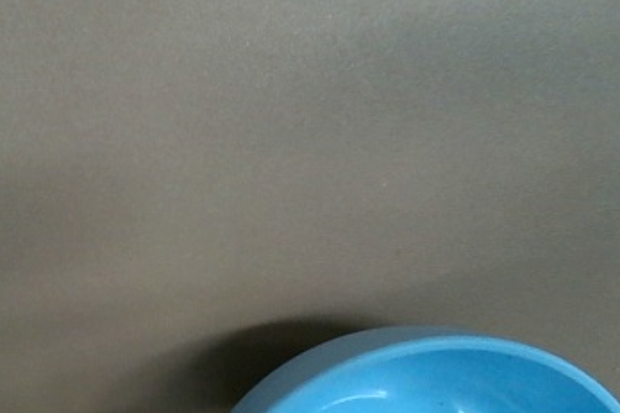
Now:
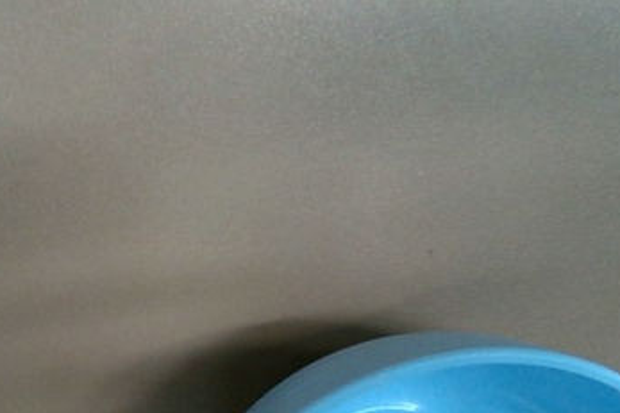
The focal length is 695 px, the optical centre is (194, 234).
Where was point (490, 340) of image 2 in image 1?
[445, 327]
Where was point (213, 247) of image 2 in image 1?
[204, 256]
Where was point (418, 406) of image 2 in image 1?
[392, 393]
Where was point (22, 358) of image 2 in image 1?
[39, 359]
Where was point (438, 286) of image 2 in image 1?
[406, 284]
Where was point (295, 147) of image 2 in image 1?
[272, 166]
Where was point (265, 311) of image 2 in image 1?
[252, 311]
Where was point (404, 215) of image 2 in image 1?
[372, 222]
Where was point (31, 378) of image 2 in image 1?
[48, 377]
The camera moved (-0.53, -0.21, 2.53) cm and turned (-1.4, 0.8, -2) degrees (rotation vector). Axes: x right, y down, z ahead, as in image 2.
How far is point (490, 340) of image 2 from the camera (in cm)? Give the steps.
Same point in image 1: (445, 327)
Lens distortion: small
Corrected for the turn = (445, 327) rotated by (1.4, -0.8, 2) degrees = (430, 318)
Disparity in x = 430 - 490 = -60 px
Pixels from centre = 430 - 194 = 236 px
Depth = (focal length × move right - pixels from centre × move ahead) / disparity = (695 × (-0.53) - 236 × 2.53) / (-60) = (-368.35 - 597.08) / (-60) = -965.43 / (-60) = 16.1 cm
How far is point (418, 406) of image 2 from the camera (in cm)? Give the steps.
Same point in image 1: (392, 393)
Lens distortion: small
Corrected for the turn = (392, 393) rotated by (1.4, -0.8, 2) degrees = (375, 381)
Disparity in x = 375 - 418 = -43 px
Pixels from centre = 375 - 194 = 181 px
Depth = (focal length × move right - pixels from centre × move ahead) / disparity = (695 × (-0.53) - 181 × 2.53) / (-43) = (-368.35 - 457.93) / (-43) = -826.28 / (-43) = 19.2 cm
